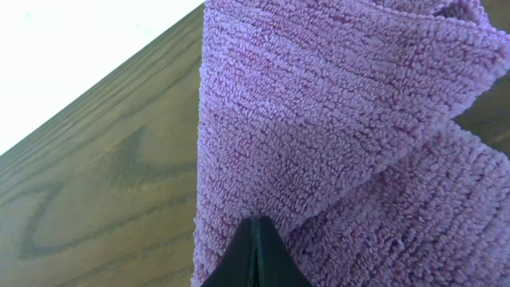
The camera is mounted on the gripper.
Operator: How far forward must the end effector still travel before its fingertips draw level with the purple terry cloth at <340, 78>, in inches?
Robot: 0.9 in
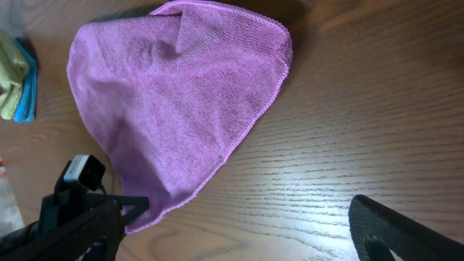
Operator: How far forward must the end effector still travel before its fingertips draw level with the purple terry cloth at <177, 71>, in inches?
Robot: 6.1 in
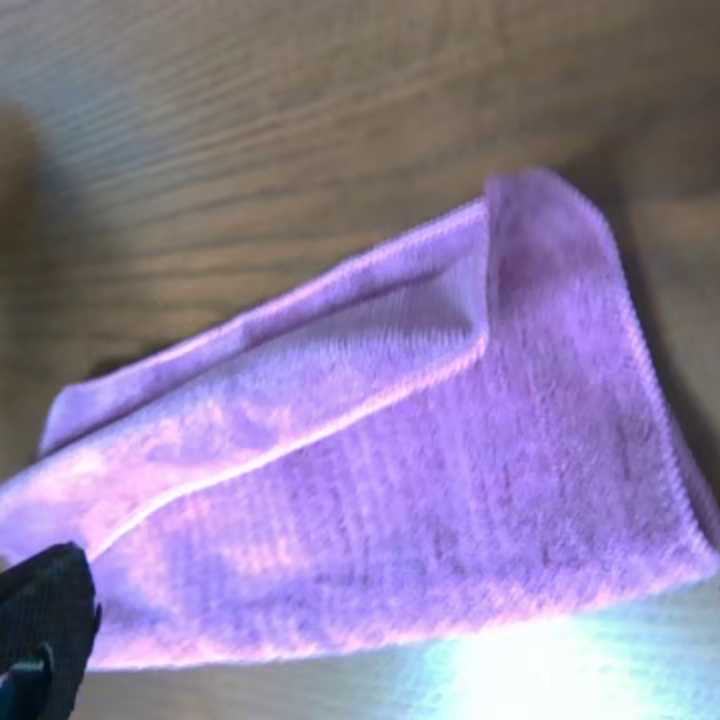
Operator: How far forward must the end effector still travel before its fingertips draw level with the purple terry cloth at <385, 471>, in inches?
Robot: 4.6 in
